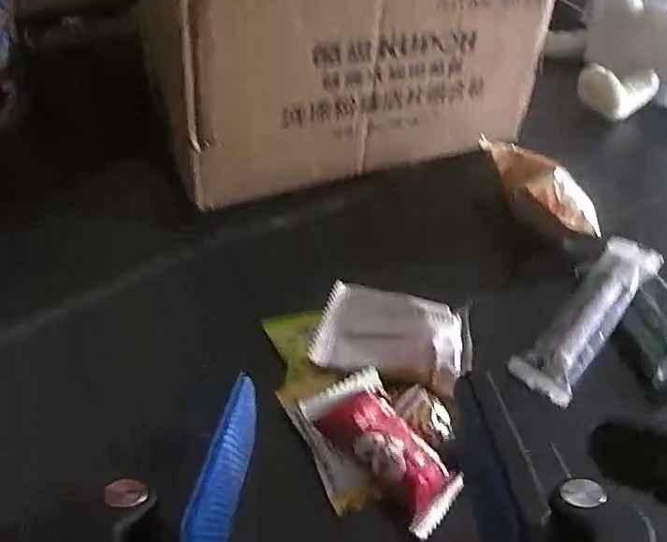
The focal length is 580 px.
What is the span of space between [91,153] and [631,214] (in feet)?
1.200

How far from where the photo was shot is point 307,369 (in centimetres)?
24.2

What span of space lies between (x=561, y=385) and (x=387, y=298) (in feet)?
0.293

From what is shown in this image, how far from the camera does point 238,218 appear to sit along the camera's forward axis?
32.0 cm

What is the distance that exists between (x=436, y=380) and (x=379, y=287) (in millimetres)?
71

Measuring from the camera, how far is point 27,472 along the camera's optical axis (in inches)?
8.03

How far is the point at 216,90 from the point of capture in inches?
10.39

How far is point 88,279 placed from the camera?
11.06 inches

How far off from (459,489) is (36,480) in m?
0.171

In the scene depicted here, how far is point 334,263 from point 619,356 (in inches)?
6.13

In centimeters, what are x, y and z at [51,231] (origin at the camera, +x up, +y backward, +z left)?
(2.1, -30.3, 16.2)

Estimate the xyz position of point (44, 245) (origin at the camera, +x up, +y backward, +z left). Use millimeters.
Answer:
(13, -295, 163)

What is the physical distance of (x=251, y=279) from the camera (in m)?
0.289

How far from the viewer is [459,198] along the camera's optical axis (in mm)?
345

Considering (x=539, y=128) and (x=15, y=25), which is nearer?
(x=15, y=25)

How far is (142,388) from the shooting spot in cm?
24.0

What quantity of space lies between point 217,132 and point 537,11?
203 mm

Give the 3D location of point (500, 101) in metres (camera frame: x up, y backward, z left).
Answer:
(0.110, -0.352, -0.108)

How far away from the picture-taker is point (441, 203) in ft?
1.116

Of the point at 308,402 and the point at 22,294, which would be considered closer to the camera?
the point at 308,402

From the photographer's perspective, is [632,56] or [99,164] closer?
[99,164]

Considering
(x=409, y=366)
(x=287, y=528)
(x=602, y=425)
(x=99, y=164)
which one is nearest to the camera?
(x=602, y=425)

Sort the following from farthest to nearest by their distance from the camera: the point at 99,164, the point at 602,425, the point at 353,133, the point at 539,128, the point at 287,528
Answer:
the point at 539,128 → the point at 99,164 → the point at 353,133 → the point at 287,528 → the point at 602,425
